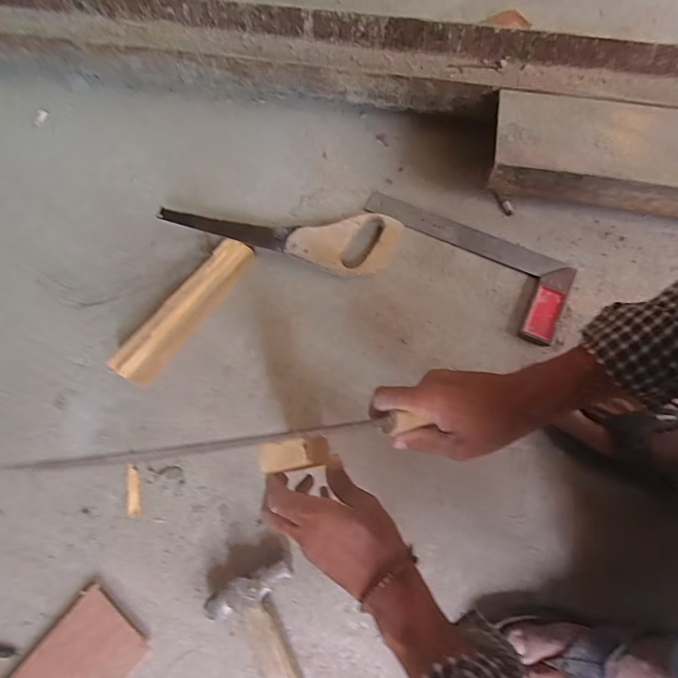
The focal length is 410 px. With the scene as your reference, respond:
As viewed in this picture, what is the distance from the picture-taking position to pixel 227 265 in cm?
55.1

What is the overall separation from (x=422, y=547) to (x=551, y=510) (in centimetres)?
15.4

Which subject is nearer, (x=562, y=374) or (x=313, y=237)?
(x=562, y=374)

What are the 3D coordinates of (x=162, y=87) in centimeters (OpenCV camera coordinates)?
(-28.6, -40.6, 66.4)

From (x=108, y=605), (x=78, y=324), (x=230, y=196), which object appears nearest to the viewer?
(x=108, y=605)

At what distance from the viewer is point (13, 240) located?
577 mm

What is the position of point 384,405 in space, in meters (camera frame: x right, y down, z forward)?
(0.041, 0.060, 0.370)

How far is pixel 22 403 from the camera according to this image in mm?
523

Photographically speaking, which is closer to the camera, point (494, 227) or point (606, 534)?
point (606, 534)

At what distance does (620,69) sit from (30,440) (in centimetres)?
95.6

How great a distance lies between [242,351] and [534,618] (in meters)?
0.440

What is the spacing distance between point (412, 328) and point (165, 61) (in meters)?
0.527

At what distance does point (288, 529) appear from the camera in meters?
0.352

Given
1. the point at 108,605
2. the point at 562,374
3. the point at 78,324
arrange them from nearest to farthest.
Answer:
the point at 562,374 < the point at 108,605 < the point at 78,324

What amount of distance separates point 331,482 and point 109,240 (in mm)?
483

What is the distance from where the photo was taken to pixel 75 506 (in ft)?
1.579

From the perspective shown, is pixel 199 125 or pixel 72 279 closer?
pixel 72 279

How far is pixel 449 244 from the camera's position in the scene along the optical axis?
0.579 metres

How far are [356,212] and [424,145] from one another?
145 mm

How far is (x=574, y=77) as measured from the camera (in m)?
0.606

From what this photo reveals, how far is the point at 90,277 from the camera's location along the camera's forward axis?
0.571m

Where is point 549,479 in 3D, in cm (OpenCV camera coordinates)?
(24.5, 16.3, 47.7)

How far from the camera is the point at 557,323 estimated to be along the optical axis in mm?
535
